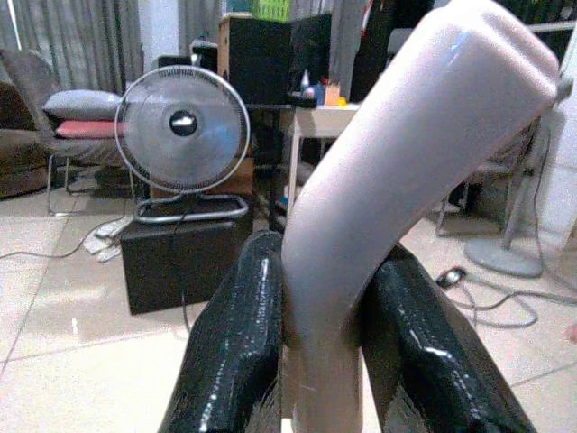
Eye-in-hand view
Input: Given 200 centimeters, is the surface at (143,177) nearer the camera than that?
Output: Yes.
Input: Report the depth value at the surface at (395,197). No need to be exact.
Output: 7 centimeters.
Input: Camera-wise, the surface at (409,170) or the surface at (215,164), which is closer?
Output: The surface at (409,170).
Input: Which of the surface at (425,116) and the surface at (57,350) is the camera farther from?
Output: The surface at (57,350).
